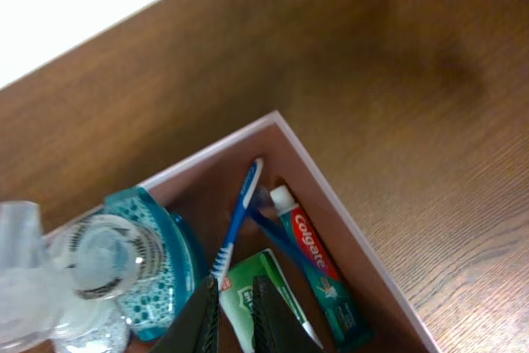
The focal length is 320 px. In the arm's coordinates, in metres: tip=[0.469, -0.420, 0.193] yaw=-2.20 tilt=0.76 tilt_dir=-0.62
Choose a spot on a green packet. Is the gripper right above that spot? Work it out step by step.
Green packet: pixel (261, 265)
Where the gripper would land: (237, 285)
Gap right in the picture: about 0.020 m
Gap up in the picture: about 0.016 m
Picture right, in the arm's axes = (cos(yaw), sin(yaw)) = (cos(-2.20), sin(-2.20)) = (-0.589, -0.808)
Picture up, in the arm's axes = (-sin(yaw), cos(yaw)) = (0.808, -0.589)
Move = gap right * picture right + gap up * picture up = 0.020 * (-0.589, -0.808) + 0.016 * (0.808, -0.589) = (0.001, -0.026) m
Goal = tip + move = (0.469, -0.420) + (0.001, -0.026) = (0.470, -0.446) m
Distance to move = sqrt(0.001^2 + (-0.026)^2) = 0.026 m
Lined up (within 0.02 m)? 0.026 >= 0.02, so no
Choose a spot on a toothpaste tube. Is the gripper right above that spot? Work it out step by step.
Toothpaste tube: pixel (348, 326)
Where the gripper would land: (237, 285)
Gap right in the picture: about 0.091 m
Gap up in the picture: about -0.032 m
Picture right, in the arm's axes = (cos(yaw), sin(yaw)) = (cos(-2.20), sin(-2.20)) = (-0.589, -0.808)
Picture up, in the arm's axes = (-sin(yaw), cos(yaw)) = (0.808, -0.589)
Move = gap right * picture right + gap up * picture up = 0.091 * (-0.589, -0.808) + (-0.032) * (0.808, -0.589) = (-0.079, -0.055) m
Goal = tip + move = (0.469, -0.420) + (-0.079, -0.055) = (0.390, -0.475) m
Distance to move = sqrt((-0.079)^2 + (-0.055)^2) = 0.096 m
Lined up (within 0.02 m)? 0.096 >= 0.02, so no
